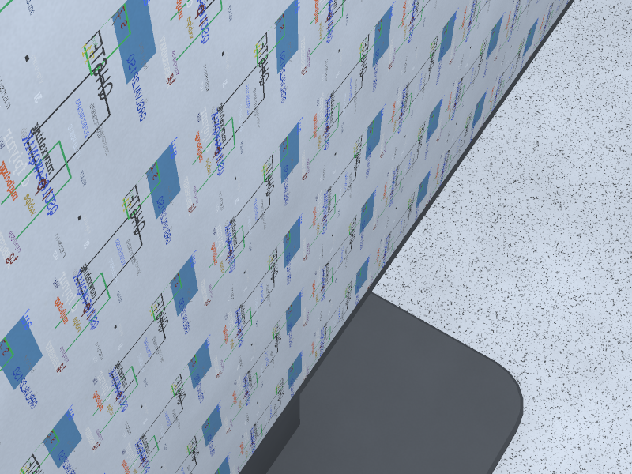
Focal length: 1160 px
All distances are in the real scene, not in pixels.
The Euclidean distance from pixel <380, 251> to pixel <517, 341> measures 143 mm.
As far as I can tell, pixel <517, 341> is 599 mm from the camera.
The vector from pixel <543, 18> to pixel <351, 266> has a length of 176 mm.
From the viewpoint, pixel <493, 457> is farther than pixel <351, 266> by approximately 101 mm.
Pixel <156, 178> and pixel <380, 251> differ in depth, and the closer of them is pixel <156, 178>.
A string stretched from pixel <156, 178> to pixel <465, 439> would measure 341 mm.
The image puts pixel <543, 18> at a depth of 549 mm.
